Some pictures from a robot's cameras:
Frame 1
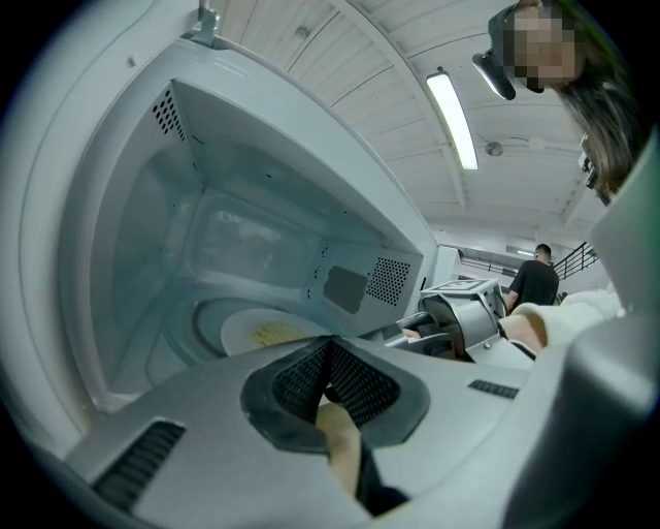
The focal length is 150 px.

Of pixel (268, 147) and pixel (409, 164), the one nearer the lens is pixel (268, 147).
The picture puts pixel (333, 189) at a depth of 10.9 cm.
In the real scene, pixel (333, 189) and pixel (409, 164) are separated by 306.3 cm, point to point.
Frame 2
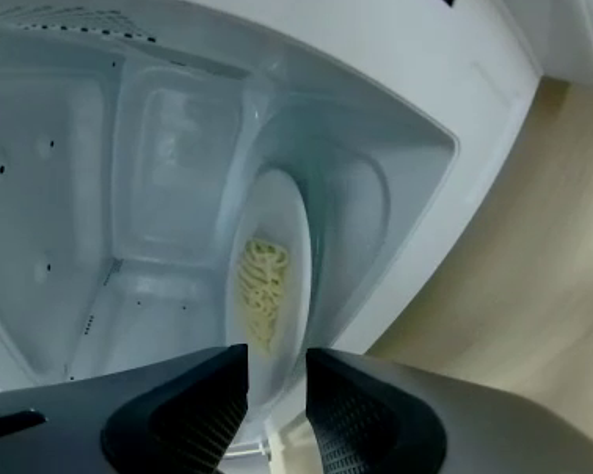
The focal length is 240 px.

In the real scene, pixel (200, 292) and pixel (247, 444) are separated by 22.2 cm, point to point.
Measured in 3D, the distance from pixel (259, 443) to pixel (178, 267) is 27.4 cm.
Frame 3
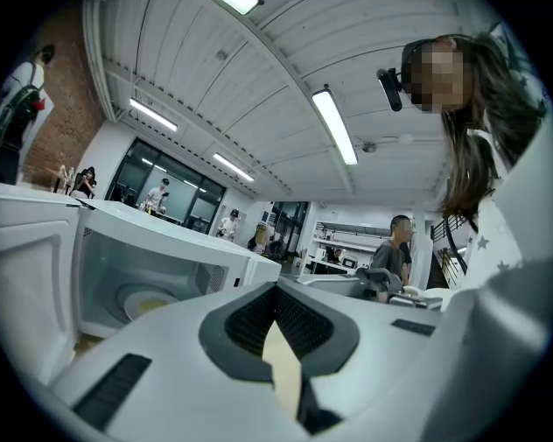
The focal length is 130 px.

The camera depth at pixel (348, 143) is 156.6 cm.
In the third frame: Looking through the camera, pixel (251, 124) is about 213.7 cm away.
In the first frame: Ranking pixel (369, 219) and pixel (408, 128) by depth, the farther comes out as pixel (408, 128).
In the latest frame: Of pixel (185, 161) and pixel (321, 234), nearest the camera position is pixel (321, 234).
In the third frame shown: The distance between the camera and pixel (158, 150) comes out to 289.4 cm.
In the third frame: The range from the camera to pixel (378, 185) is 255.6 cm.
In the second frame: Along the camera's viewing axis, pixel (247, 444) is 19.0 cm out.
